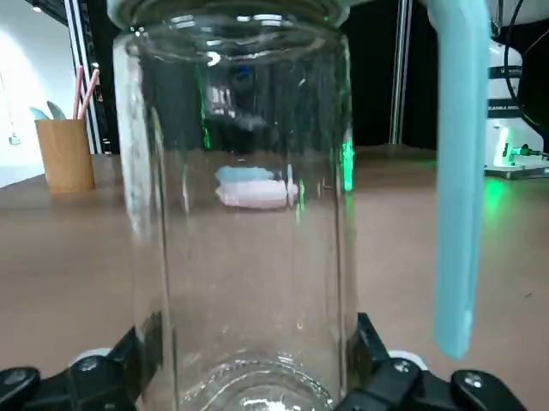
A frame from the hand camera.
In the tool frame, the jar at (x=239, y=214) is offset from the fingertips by 0 in to the left, 2 in up and 2 in back.
